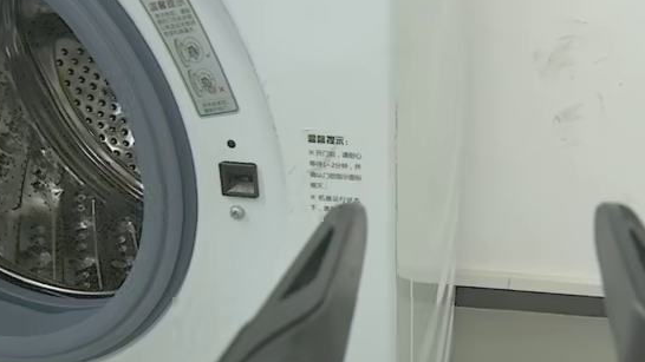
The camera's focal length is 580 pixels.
closest to cam between the surface at <149, 270> and the surface at <499, 316>?
The surface at <149, 270>
How much distance lies between the surface at <149, 270> and the surface at <255, 210>, point to point? Roughly is fine.
9 centimeters
Need depth of the surface at <447, 51> from the camera. Roughly is fine.
52 centimeters
Measure the surface at <579, 165> to the surface at <547, 303>, straight line. Roughly is fine.
27 centimeters
What is the depth value of the surface at <255, 210>? Roughly is fine.
38 centimeters
